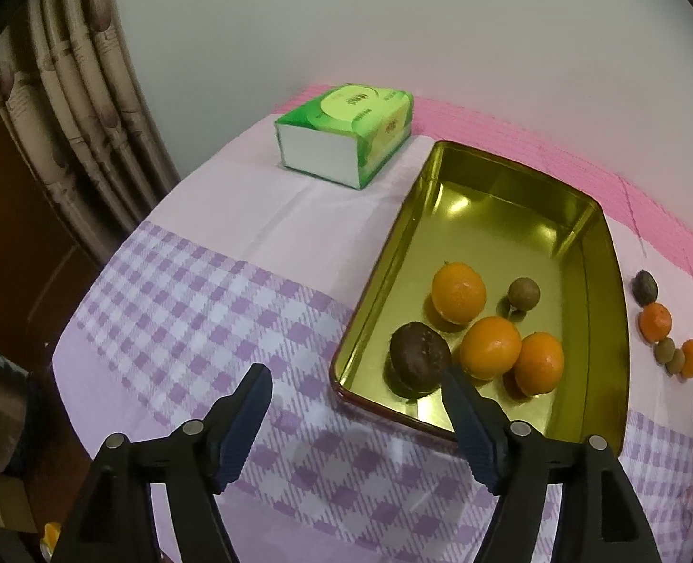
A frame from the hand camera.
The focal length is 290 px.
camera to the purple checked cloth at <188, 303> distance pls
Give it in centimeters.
Approx. 20.7 centimetres

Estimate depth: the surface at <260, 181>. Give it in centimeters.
Approx. 28.6 centimetres

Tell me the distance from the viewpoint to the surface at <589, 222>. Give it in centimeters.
Approx. 20.8 centimetres

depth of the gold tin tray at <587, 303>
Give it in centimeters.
Approx. 18.8 centimetres

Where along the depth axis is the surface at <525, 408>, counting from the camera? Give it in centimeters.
Approx. 15.2 centimetres

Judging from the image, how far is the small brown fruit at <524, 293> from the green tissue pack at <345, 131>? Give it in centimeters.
Approx. 19.1 centimetres

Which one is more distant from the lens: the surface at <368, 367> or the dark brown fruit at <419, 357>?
The surface at <368, 367>

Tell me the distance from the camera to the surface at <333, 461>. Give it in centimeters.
Approx. 14.5 centimetres

